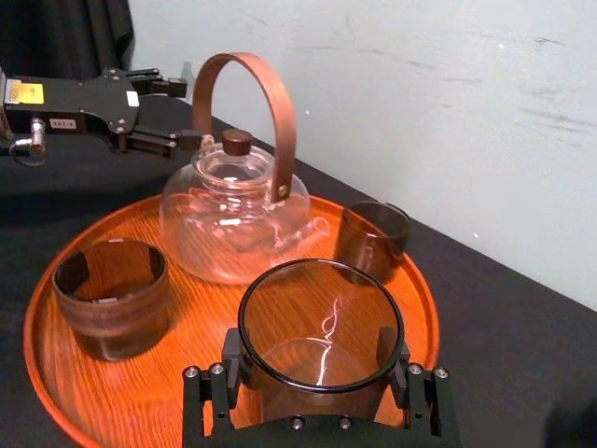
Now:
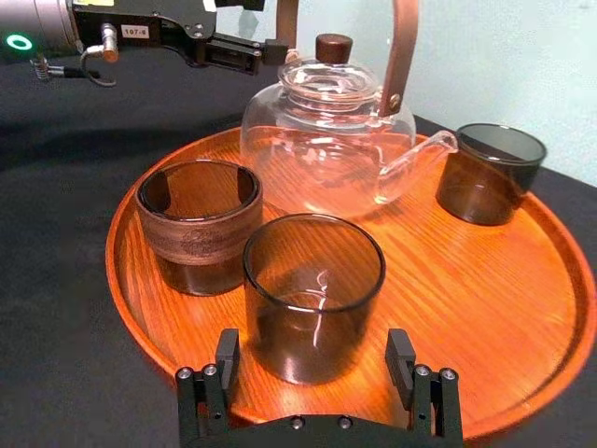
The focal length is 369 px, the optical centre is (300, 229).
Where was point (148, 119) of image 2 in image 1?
[80, 181]
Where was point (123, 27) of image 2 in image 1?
[51, 120]
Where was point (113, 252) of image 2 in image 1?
[31, 325]
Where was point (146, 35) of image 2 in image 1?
[73, 126]
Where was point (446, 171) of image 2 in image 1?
[338, 239]
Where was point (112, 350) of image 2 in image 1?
[23, 418]
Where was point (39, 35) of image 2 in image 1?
out of view
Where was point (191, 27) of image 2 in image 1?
[114, 122]
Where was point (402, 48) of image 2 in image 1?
[284, 153]
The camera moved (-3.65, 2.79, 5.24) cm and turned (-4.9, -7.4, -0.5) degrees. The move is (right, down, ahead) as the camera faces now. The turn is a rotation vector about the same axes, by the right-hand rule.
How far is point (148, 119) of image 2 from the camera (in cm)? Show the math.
In image 1: (80, 181)
Lens distortion: small
With the camera's turn undone = (80, 181) rotated by (4.9, 7.4, 0.5) degrees = (138, 151)
Disparity in y = 151 - 119 = 32 px
Pixels from centre = 151 - 229 = -78 px
Depth = (focal length * move down - pixels from centre * move ahead) / disparity = (369 * 2.79 - (-78) * 5.24) / 32 = (1029.51 - (-408.72)) / 32 = 1438.23 / 32 = 44.9 cm
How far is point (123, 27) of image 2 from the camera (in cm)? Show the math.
In image 1: (51, 120)
Lens distortion: small
With the camera's turn undone = (51, 120) rotated by (4.9, 7.4, 0.5) degrees = (110, 92)
Disparity in y = 92 - 27 = 65 px
Pixels from centre = 92 - 229 = -137 px
Depth = (focal length * move down - pixels from centre * move ahead) / disparity = (369 * 2.79 - (-137) * 5.24) / 65 = (1029.51 - (-717.88)) / 65 = 1747.39 / 65 = 26.9 cm
